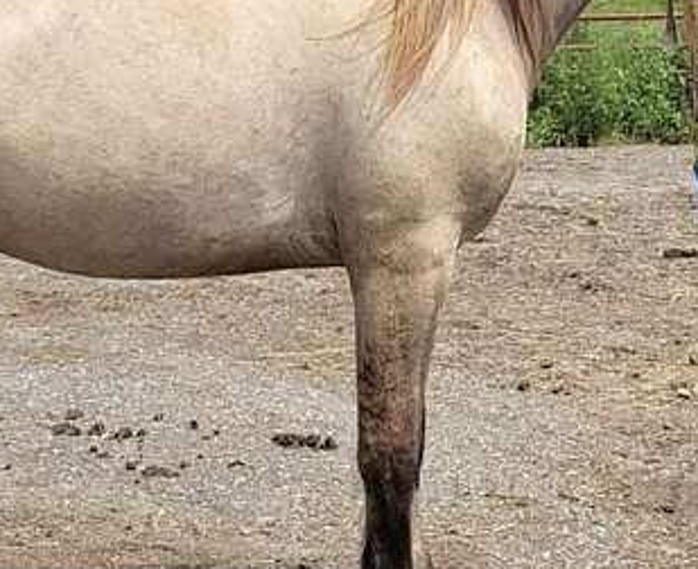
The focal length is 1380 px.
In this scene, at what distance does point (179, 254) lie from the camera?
11.4 ft

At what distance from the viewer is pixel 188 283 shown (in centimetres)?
815

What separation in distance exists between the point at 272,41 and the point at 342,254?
57 cm

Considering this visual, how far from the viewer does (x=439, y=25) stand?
11.2 feet

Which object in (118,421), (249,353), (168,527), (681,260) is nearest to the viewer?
(168,527)

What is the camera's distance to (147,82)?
3261 mm

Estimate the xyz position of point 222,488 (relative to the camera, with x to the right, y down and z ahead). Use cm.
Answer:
(-47, 75, 506)

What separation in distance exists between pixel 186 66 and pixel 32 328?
4.16m

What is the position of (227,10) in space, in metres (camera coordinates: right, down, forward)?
(-0.30, -0.68, 3.35)

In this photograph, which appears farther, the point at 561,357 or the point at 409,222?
the point at 561,357

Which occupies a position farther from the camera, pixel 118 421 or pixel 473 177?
pixel 118 421

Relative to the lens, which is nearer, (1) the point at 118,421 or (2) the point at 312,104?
(2) the point at 312,104

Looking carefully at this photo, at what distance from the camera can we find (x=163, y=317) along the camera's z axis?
24.3ft

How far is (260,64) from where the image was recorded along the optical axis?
3.33 meters

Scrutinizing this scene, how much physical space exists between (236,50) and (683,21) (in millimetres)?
1695

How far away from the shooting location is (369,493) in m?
3.63

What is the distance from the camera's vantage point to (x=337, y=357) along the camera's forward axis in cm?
674

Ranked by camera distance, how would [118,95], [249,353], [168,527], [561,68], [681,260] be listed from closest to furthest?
[118,95] → [168,527] → [249,353] → [681,260] → [561,68]

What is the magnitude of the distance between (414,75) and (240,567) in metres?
1.81

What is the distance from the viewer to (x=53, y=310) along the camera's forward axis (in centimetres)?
752

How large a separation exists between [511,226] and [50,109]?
6.57 metres

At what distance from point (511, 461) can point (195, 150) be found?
8.24 feet

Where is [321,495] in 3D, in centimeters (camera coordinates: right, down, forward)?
(-10, 77, 504)
